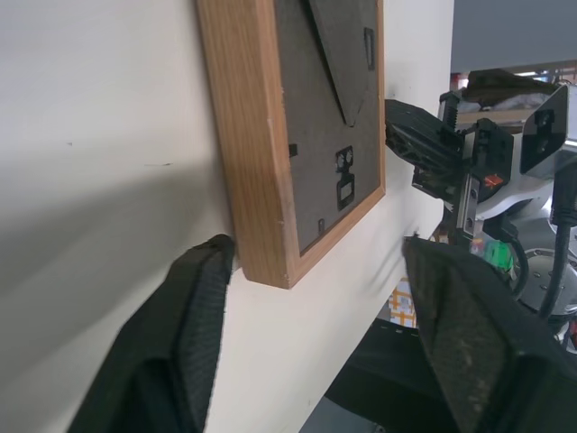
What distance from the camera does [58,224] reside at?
77 mm

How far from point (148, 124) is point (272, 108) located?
0.109 feet

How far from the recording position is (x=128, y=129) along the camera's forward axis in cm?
8.8

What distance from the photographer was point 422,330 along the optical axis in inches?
3.56

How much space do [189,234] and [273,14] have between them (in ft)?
0.219

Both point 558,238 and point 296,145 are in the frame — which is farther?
point 558,238

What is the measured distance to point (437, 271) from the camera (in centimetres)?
8.2

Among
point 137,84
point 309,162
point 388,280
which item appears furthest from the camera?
point 388,280

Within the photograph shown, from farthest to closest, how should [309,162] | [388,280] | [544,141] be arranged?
[388,280]
[544,141]
[309,162]

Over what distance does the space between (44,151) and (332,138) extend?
9.4 centimetres

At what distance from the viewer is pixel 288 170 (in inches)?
4.33

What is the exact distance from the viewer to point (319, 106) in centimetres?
12.3

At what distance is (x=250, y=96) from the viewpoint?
0.098 m

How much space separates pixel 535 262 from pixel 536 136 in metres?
0.113

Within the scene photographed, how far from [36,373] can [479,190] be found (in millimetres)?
234

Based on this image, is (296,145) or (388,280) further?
(388,280)

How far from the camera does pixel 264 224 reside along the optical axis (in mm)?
113

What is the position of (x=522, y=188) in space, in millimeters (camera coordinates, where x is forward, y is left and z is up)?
(214, -142, 18)

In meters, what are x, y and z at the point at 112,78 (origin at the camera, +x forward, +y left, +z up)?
(0.082, 0.041, 0.033)

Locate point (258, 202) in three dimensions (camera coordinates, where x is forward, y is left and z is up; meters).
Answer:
(0.111, 0.009, 0.005)

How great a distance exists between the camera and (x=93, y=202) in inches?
3.27

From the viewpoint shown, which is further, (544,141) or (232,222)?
(544,141)

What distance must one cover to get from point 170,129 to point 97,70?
2.3 centimetres
